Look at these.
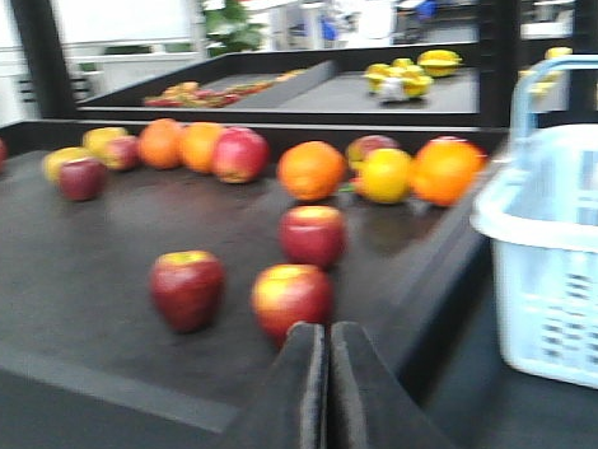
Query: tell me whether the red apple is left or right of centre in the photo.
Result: Left.
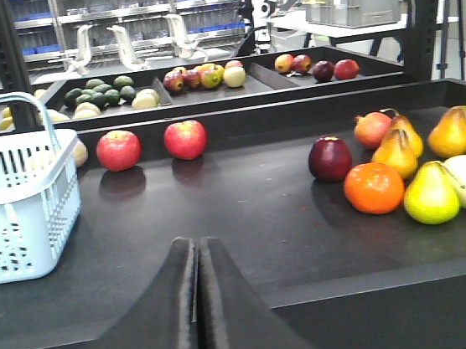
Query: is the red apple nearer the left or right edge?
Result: Left.
